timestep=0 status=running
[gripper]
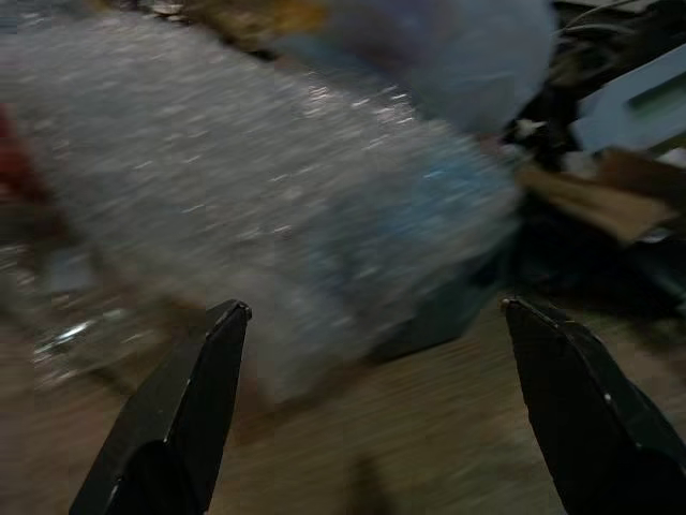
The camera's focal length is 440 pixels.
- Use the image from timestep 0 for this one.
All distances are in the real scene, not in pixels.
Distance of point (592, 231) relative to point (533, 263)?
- ~34 millimeters
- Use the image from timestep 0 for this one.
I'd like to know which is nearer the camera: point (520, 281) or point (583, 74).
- point (520, 281)
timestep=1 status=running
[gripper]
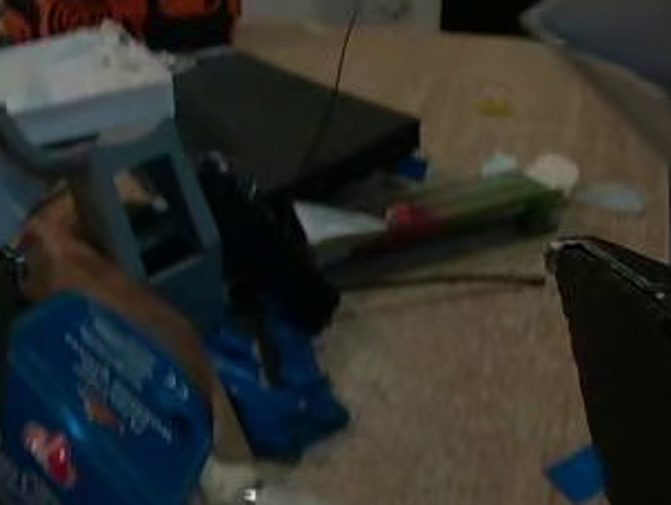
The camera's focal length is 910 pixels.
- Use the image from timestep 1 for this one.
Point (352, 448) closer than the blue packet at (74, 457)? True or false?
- false
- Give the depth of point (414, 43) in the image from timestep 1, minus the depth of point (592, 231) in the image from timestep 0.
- 514 millimeters
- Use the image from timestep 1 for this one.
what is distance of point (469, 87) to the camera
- ~659 millimeters
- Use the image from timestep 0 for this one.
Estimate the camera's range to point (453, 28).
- ~235 millimeters
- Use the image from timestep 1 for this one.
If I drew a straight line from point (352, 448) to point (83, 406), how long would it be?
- ~123 millimeters
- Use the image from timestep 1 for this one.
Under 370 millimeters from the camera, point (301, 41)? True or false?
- false
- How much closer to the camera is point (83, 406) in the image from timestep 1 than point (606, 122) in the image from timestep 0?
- 59 millimeters
